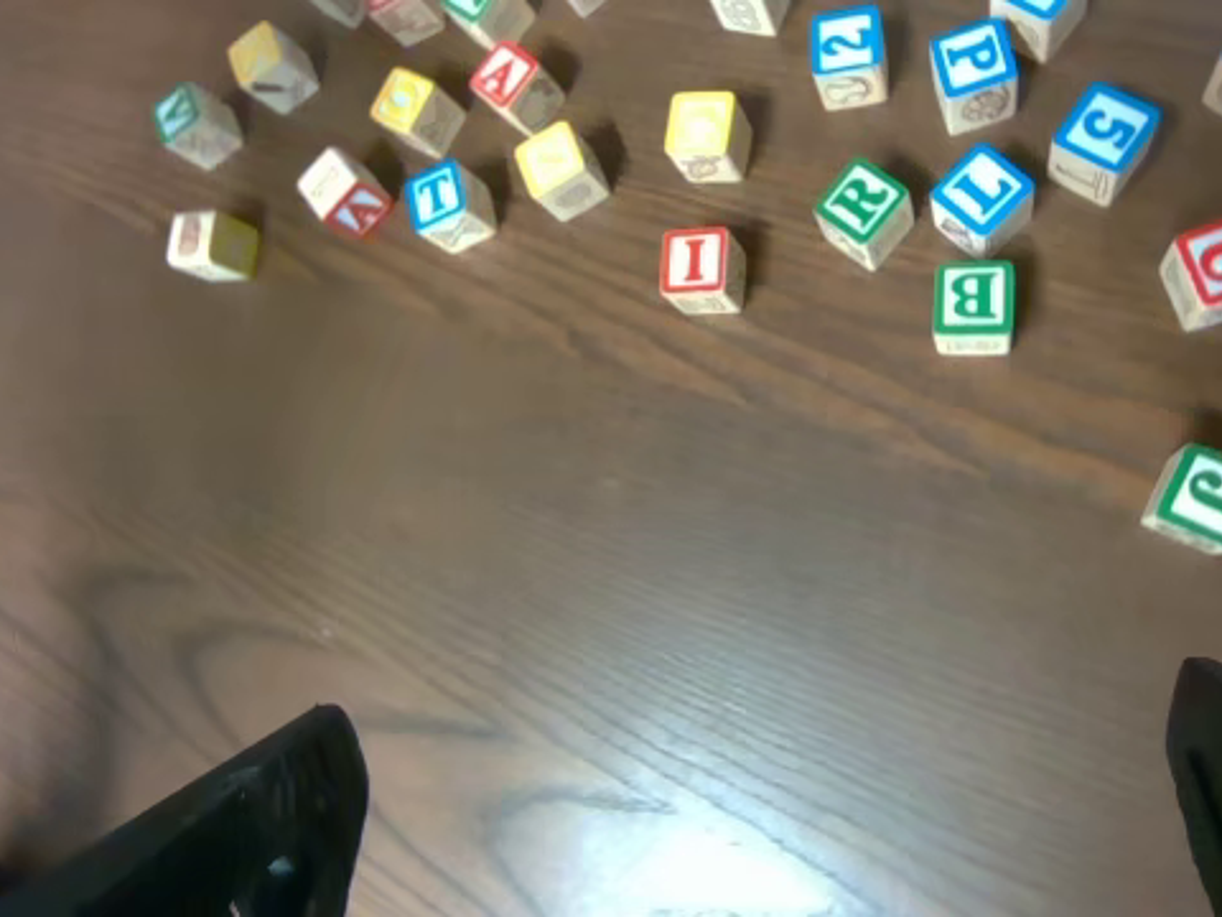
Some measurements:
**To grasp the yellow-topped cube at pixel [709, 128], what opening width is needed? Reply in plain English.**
The true width of the yellow-topped cube at pixel [709, 128] is 4 cm.

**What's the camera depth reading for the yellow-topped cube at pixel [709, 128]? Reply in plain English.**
Along the camera's viewing axis, the yellow-topped cube at pixel [709, 128] is 37 cm out.

